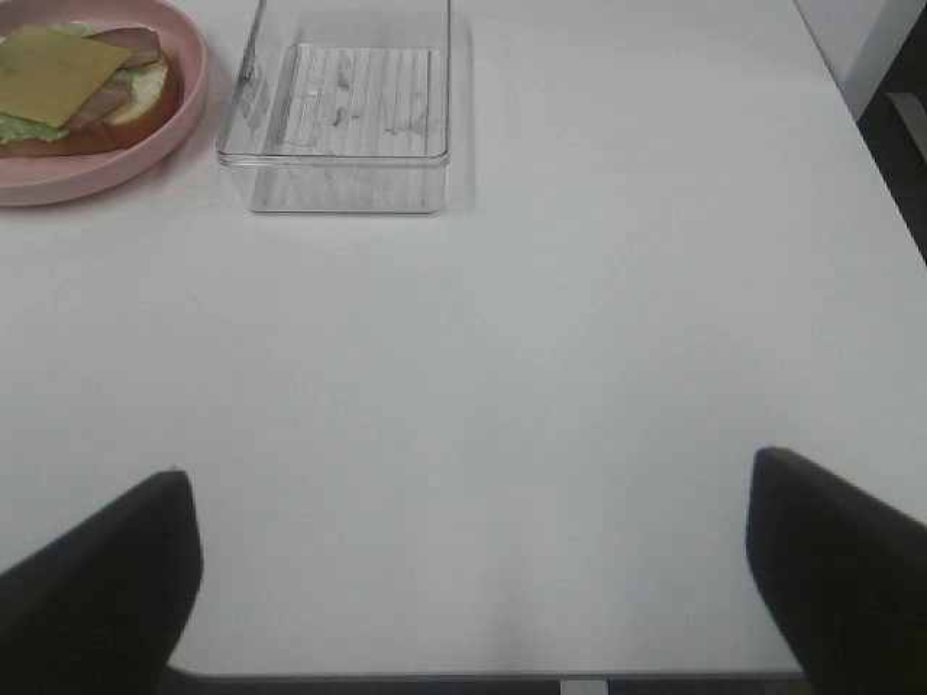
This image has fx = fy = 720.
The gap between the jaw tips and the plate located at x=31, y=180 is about 0.443 metres.
